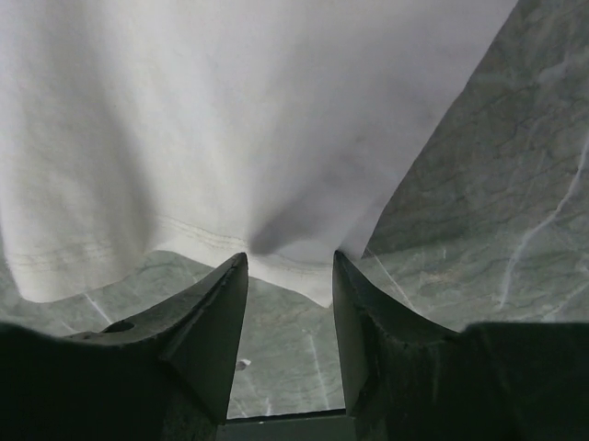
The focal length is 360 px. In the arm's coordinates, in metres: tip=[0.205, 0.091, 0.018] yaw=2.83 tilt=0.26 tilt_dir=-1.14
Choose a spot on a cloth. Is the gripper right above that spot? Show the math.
Cloth: at (205, 130)
Going straight down, the gripper lands at: (293, 248)
Error right in the image ≈ -0.030 m
Error up in the image ≈ 0.052 m
Image right, in the arm's axes = (cos(yaw), sin(yaw)) = (cos(2.83), sin(2.83)) = (-0.952, 0.307)
Image up, in the arm's axes = (-sin(yaw), cos(yaw)) = (-0.307, -0.952)
Move = error right · image right + error up · image up = -0.030 · (-0.952, 0.307) + 0.052 · (-0.307, -0.952) = (0.013, -0.059) m
Goal = tip + move = (0.205, 0.091) + (0.013, -0.059) = (0.218, 0.032) m
Length of the move = √(0.013² + (-0.059)²) = 0.060 m
Lined up (within 0.02 m)? 0.060 ≥ 0.02, so no
